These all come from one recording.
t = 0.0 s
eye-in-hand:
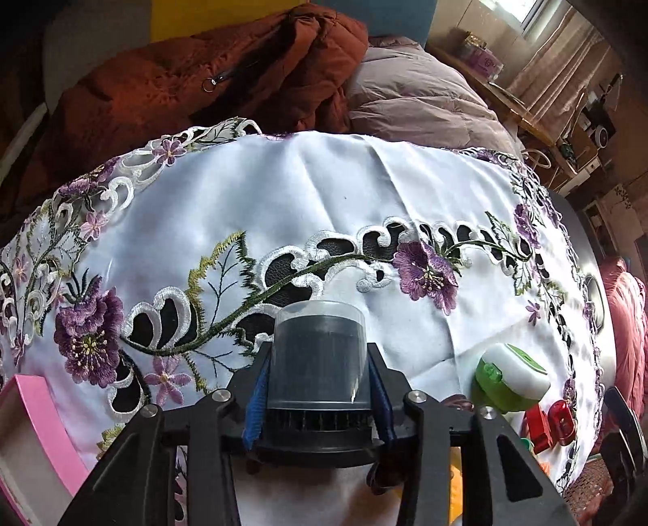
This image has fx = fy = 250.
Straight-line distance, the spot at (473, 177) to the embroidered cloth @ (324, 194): 19.6 cm.
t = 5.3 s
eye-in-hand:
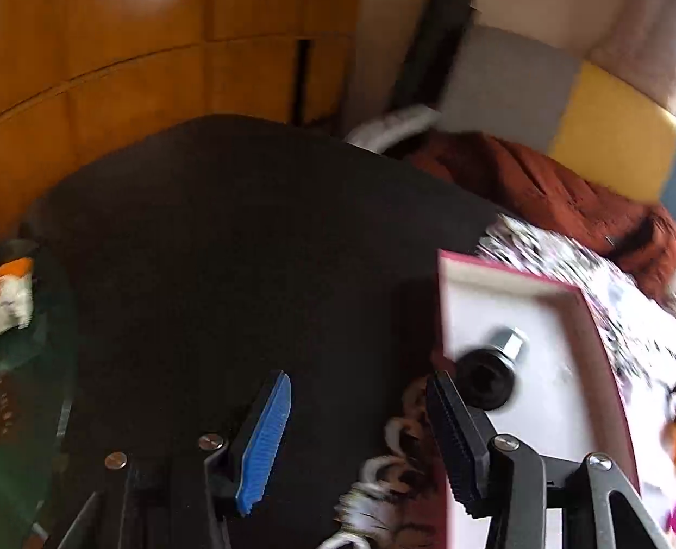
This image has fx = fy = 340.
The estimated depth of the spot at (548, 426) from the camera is 22.3 cm.
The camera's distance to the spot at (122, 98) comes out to 55.5 cm.
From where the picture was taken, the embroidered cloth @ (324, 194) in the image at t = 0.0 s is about 16.7 cm away.
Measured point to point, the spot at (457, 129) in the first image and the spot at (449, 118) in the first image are 2.2 cm apart.
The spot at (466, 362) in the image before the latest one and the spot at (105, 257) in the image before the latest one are 25.8 cm apart.
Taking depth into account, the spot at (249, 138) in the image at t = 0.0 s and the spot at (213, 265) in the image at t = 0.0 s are 12.1 cm apart.
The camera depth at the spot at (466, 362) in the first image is 14.8 cm.
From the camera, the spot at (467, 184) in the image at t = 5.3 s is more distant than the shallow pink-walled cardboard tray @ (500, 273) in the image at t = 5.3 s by 39.8 cm.
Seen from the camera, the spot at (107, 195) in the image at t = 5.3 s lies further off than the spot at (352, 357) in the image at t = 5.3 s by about 14.5 cm.
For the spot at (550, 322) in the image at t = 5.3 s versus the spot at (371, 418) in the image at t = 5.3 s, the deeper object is the spot at (550, 322) in the image at t = 5.3 s.
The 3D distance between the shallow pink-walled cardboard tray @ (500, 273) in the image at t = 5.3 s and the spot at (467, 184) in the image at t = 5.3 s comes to 47.0 cm.
